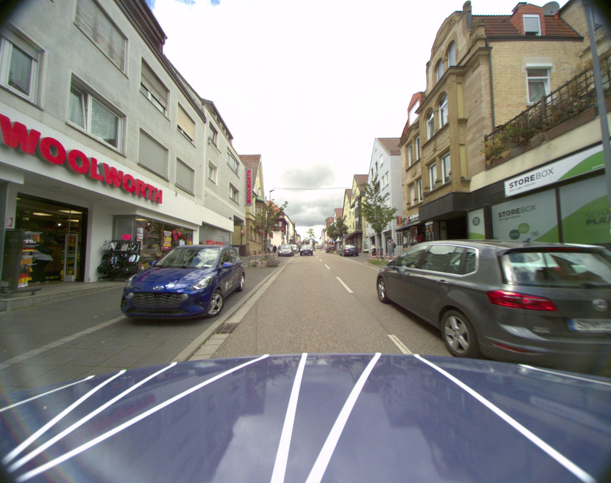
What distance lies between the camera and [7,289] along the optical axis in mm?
4697

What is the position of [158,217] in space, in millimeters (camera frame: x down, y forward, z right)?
(-1044, 9629, -6535)

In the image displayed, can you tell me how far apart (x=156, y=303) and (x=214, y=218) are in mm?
12159

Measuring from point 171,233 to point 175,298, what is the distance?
10.2 m

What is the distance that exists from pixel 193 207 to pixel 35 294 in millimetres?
7202

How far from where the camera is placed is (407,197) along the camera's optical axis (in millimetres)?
19149

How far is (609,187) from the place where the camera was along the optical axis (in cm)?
505

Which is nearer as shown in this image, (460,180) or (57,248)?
(57,248)

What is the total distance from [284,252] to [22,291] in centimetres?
2287

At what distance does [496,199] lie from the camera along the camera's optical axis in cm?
1014

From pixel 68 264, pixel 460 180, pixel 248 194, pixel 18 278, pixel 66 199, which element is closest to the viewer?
pixel 18 278

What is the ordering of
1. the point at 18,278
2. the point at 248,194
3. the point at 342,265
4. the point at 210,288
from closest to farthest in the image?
the point at 210,288 < the point at 18,278 < the point at 342,265 < the point at 248,194

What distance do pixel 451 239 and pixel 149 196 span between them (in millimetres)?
17207

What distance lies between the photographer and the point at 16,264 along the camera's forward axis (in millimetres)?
4705

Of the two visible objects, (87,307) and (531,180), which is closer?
(87,307)

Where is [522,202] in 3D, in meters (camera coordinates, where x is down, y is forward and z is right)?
(-1.57, 8.96, 8.87)

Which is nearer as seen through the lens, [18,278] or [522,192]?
[18,278]

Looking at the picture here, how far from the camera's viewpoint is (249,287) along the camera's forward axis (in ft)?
26.6

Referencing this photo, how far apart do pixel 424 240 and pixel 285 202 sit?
1263 centimetres

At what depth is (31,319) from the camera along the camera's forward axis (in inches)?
177

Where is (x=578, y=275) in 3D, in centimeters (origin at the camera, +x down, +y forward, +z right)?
(29, 186, 233)

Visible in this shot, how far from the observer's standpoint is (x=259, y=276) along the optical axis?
1086cm

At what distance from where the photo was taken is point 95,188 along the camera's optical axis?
6.50 meters
